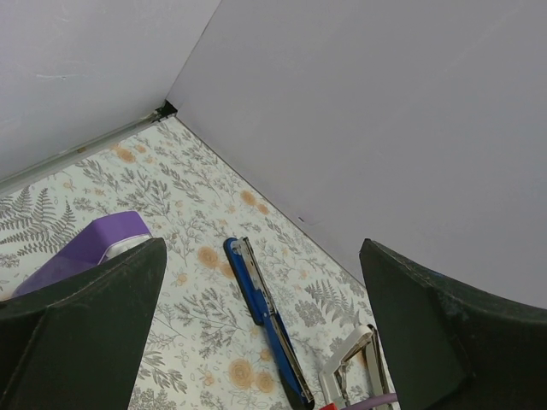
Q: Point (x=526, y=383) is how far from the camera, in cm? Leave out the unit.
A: 5.9
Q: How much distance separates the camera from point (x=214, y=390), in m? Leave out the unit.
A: 0.423
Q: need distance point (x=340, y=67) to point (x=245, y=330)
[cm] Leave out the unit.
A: 48.4
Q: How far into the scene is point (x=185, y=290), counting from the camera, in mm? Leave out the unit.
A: 483
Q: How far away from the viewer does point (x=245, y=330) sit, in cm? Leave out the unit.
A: 50.7
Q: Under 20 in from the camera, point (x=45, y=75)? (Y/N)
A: Y
